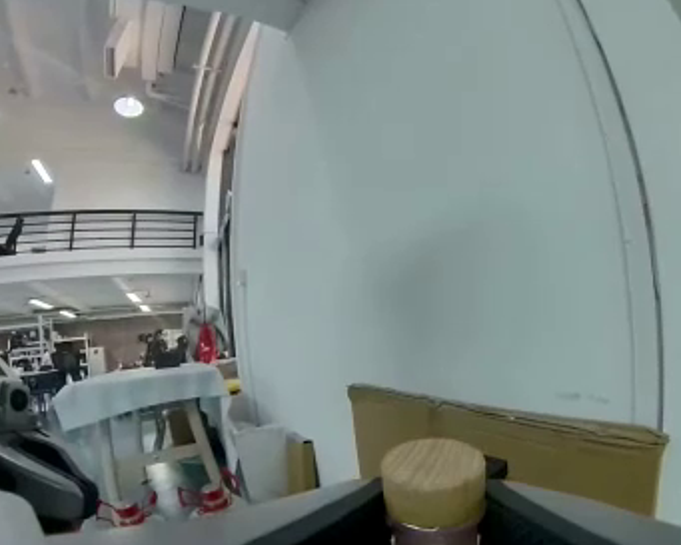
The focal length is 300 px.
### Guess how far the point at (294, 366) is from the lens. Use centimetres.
108.0

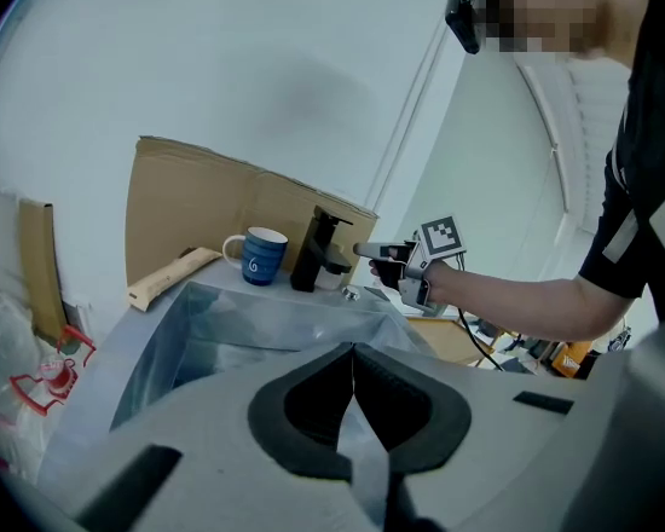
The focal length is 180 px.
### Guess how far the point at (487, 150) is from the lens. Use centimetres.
69.5

